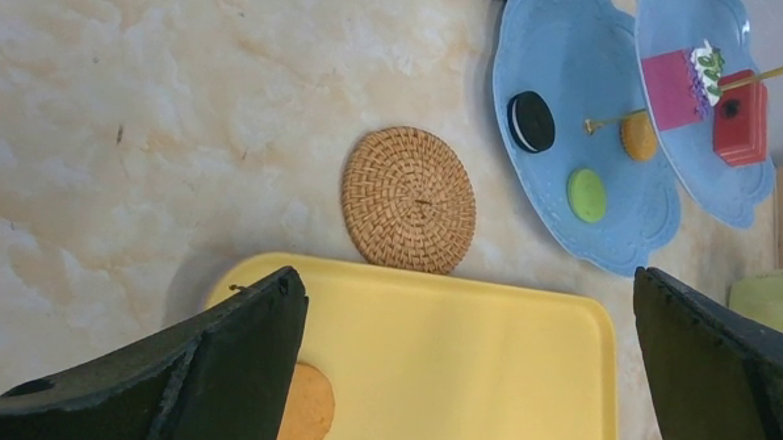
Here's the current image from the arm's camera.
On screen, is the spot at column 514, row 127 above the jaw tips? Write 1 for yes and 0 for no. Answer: 1
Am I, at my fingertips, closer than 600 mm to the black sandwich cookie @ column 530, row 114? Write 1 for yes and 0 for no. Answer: 1
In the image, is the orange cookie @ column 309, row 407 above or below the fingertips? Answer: below
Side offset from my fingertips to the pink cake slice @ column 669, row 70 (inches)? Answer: 4.8 to the right
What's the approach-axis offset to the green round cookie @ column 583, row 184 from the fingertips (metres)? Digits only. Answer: 0.230
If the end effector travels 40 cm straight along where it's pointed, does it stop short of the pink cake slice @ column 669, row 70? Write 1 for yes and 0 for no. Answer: 0
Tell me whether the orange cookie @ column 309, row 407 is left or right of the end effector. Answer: left
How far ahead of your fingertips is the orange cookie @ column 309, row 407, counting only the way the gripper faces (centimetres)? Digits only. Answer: 2.0
